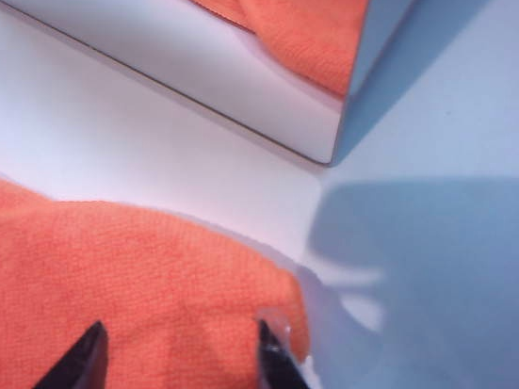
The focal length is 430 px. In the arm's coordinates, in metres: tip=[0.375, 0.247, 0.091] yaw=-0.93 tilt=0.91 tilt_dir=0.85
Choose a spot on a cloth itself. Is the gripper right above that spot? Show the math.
Cloth itself: pixel (22, 268)
Going straight down, the gripper lands at: (220, 325)
Offset right in the image: about -0.074 m
Offset up in the image: about 0.016 m
Image right, in the arm's axes = (cos(yaw), sin(yaw)) = (cos(-0.93), sin(-0.93)) = (0.598, -0.802)
Image up, in the arm's axes = (-sin(yaw), cos(yaw)) = (0.802, 0.598)
Move = offset right * image right + offset up * image up = -0.074 * (0.598, -0.802) + 0.016 * (0.802, 0.598) = (-0.031, 0.069) m
New position = tip + move = (0.375, 0.247) + (-0.031, 0.069) = (0.344, 0.316) m
Length of the move = sqrt((-0.031)^2 + 0.069^2) = 0.076 m
Lined up (within 0.02 m)? 0.076 >= 0.02, so no
